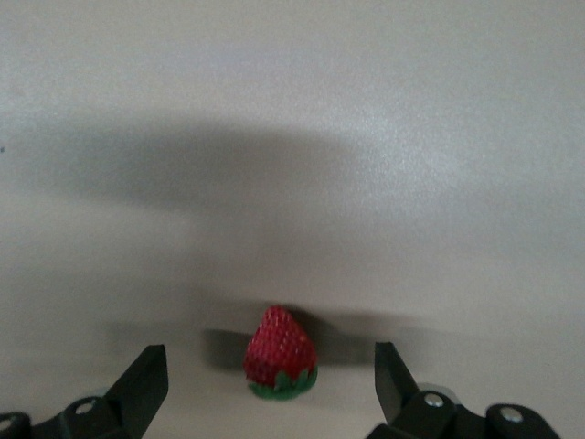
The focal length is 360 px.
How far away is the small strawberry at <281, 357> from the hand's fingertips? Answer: 0.8in
